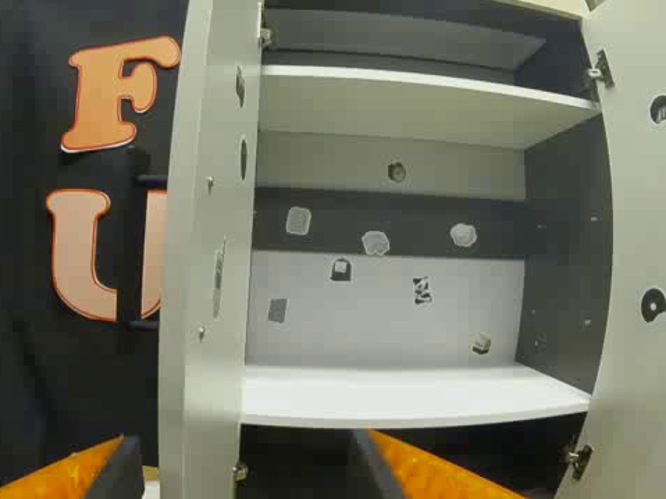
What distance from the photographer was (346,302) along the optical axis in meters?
0.76

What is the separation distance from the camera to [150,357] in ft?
3.16

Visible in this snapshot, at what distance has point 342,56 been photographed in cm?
81.4

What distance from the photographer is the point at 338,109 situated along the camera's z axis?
653 mm

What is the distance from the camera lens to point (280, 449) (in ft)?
2.29

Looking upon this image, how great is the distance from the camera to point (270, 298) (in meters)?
0.74

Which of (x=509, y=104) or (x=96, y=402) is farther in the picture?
(x=96, y=402)

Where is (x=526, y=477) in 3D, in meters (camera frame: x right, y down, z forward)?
(0.346, 0.424, 0.606)

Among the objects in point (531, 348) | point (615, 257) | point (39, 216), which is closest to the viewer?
point (615, 257)

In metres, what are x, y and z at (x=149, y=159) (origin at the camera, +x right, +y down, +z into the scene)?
(-0.425, -0.244, 0.960)

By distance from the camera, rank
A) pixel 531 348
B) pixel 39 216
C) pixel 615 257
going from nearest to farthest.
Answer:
pixel 615 257
pixel 531 348
pixel 39 216

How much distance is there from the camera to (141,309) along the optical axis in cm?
95.1

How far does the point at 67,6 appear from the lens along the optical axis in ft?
3.19

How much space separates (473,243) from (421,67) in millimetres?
408

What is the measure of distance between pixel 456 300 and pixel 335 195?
11.88 inches

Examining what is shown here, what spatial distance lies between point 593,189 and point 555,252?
0.15 m

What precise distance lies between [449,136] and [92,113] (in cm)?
84.8

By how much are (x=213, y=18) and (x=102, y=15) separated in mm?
1103

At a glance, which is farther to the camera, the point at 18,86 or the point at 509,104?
the point at 18,86

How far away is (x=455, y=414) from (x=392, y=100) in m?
0.48

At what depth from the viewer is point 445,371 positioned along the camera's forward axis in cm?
68.9

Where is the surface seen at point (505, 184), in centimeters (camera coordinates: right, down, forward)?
(33.0, -13.4, 78.9)

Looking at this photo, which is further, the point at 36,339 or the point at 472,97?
the point at 36,339
